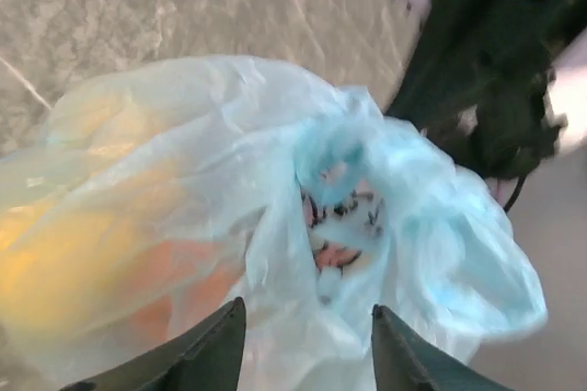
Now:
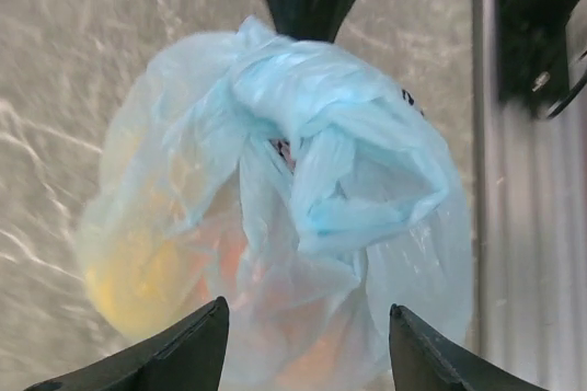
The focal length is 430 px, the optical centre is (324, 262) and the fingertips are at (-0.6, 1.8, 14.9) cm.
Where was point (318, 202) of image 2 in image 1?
[443, 285]
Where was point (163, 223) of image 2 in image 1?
[170, 221]
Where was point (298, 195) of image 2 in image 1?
[424, 268]
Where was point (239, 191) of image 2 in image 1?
[258, 223]
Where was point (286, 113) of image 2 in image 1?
[420, 190]
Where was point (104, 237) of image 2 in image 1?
[64, 201]
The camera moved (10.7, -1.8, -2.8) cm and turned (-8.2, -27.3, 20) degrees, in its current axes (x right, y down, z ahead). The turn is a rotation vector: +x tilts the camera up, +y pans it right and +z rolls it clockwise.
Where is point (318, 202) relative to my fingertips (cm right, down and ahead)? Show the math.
In image 1: (443, 285)
Lens distortion: small
Without the rotation = (443, 285) rotated by (8.2, 27.3, -20) degrees = (709, 121)
Disparity in x = 709 − 318 = 391 px
Pixels from centre = 709 − 324 = 385 px
Depth = (focal length × move right − pixels from centre × move ahead) / disparity = (430 × 10.7 − 385 × (-2.8)) / 391 = (4601 − (-1078)) / 391 = 5679 / 391 = 14.5 cm
Right of the camera = (x − centre x) × depth / focal length = (318 − 324) × 14.5 / 430 = -0.2 cm
Down from the camera = (y − centre y) × depth / focal length = (202 − 262) × 14.5 / 430 = -2.0 cm
Offset = (right, down, depth) − fingertips = (-0.2, -2.0, 14.5) − (-0.6, 1.8, 14.9) = (0.4, -3.8, -0.4) cm
Would closing now pinch that exact spot? no
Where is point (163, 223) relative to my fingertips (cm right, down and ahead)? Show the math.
In image 1: (170, 221)
Lens distortion: small
Without the rotation = (170, 221) rotated by (8.2, 27.3, -20) degrees = (362, 180)
Disparity in x = 362 − 163 = 199 px
Pixels from centre = 362 − 324 = 38 px
Depth = (focal length × move right − pixels from centre × move ahead) / disparity = (430 × 10.7 − 38 × (-2.8)) / 199 = (4601 − (-106.4)) / 199 = 4707.4 / 199 = 23.7 cm
Right of the camera = (x − centre x) × depth / focal length = (163 − 324) × 23.7 / 430 = -8.9 cm
Down from the camera = (y − centre y) × depth / focal length = (223 − 262) × 23.7 / 430 = -2.1 cm
Offset = (right, down, depth) − fingertips = (-8.9, -2.1, 23.7) − (-0.6, 1.8, 14.9) = (-8.3, -3.9, 8.8) cm
Would closing now pinch that exact spot? no
